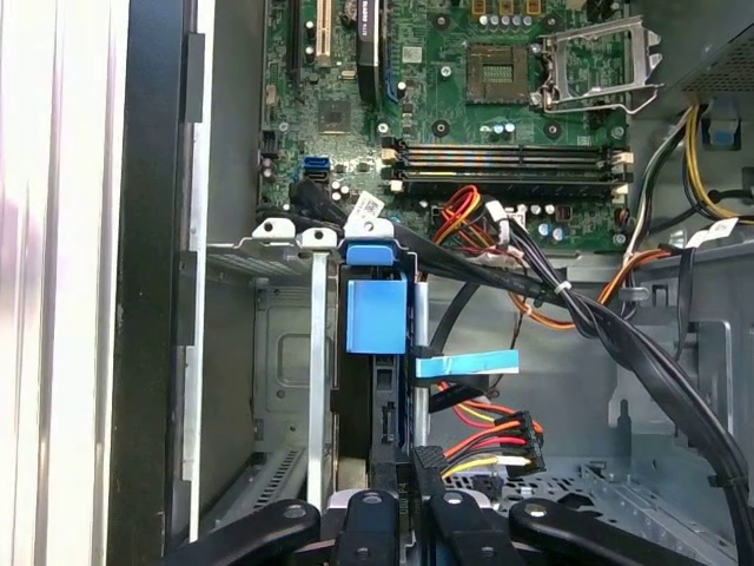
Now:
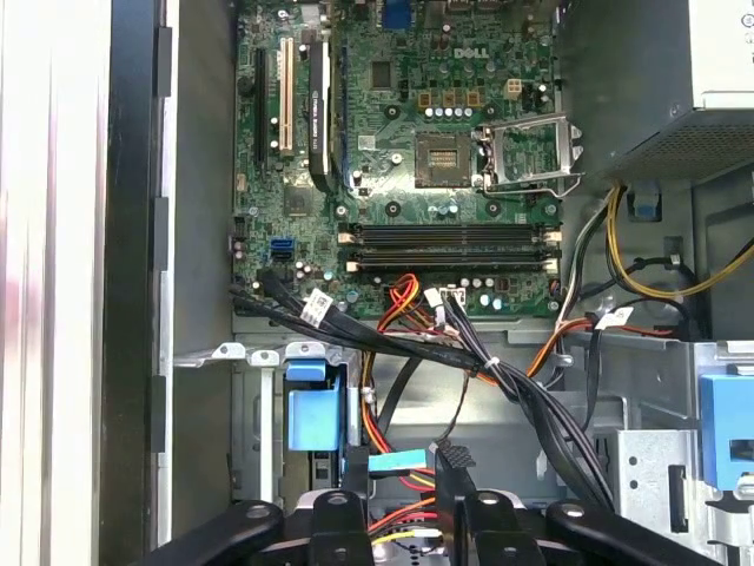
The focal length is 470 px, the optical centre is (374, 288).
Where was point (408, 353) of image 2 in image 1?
[466, 274]
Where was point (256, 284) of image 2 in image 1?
[286, 206]
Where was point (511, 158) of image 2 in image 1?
[574, 75]
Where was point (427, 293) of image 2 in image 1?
[489, 205]
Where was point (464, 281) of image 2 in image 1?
[522, 206]
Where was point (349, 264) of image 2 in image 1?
[393, 183]
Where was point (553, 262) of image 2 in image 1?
[624, 185]
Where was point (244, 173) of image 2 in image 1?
[274, 85]
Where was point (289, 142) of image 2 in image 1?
[326, 48]
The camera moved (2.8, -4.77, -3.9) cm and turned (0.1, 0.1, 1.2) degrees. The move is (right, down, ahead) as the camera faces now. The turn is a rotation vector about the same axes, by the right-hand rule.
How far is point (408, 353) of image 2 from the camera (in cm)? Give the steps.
In image 1: (466, 274)
Lens distortion: small
Corrected for the turn = (466, 274) rotated by (-0.1, -0.1, -1.2) degrees = (465, 273)
Parallax in y = 273 - 353 = -80 px
Pixels from centre = 273 - 288 = -15 px
Depth = (focal length · move down - pixels from centre · move ahead) / parallax = (470 · (-4.77) - (-15) · (-3.9)) / (-80) = (-2241.9 - 58.5) / (-80) = -2300.4 / (-80) = 28.8 cm
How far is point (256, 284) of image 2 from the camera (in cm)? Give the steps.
In image 1: (286, 206)
Lens distortion: small
Corrected for the turn = (286, 206) rotated by (-0.1, -0.1, -1.2) degrees = (283, 209)
Parallax in y = 209 - 284 = -75 px
Pixels from centre = 209 - 288 = -79 px
Depth = (focal length · move down - pixels from centre · move ahead) / parallax = (470 · (-4.77) - (-79) · (-3.9)) / (-75) = (-2241.9 - 308.1) / (-75) = -2550 / (-75) = 34.0 cm
